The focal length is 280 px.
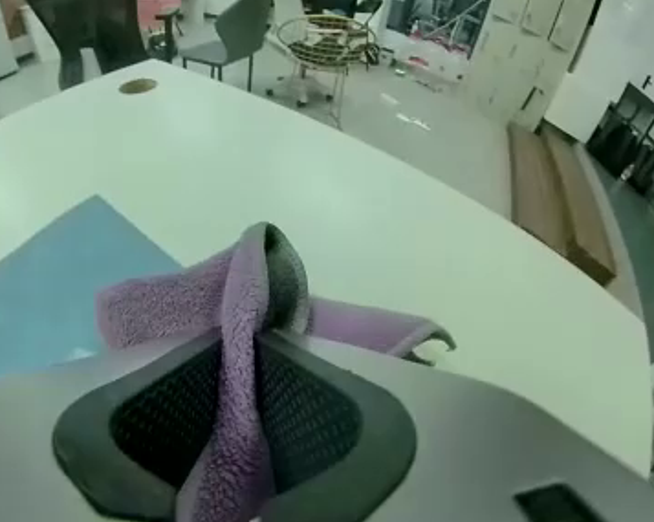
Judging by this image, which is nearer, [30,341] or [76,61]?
[30,341]

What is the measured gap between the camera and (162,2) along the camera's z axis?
1815 mm

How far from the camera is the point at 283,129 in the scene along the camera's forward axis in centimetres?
27.6

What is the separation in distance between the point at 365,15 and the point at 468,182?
2.017 meters

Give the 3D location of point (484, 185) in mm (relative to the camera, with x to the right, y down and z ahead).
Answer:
(1083, -452, 1815)

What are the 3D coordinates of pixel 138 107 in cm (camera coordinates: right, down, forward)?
(-22.2, -18.2, 24.4)

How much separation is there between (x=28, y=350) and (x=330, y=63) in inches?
64.96

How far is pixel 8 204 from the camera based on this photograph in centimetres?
13.3

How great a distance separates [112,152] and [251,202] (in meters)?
0.154

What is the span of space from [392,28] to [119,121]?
3.896 m

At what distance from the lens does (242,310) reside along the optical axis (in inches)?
4.26

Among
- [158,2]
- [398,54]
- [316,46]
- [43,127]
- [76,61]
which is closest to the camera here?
[43,127]

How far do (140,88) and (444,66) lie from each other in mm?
3446

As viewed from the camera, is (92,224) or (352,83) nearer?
(92,224)

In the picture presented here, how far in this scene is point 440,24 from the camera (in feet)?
8.486

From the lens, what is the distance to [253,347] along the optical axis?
10.5 centimetres

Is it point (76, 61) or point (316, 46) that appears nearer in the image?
point (76, 61)

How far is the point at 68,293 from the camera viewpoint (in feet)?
0.402

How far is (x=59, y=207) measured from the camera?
0.152 meters

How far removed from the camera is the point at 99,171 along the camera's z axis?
7.16 inches

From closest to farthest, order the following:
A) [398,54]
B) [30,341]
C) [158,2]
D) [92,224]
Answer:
[30,341]
[92,224]
[158,2]
[398,54]

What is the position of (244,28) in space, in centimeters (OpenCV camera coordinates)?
(-36.5, -121.8, 108.1)

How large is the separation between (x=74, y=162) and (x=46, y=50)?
12.623ft
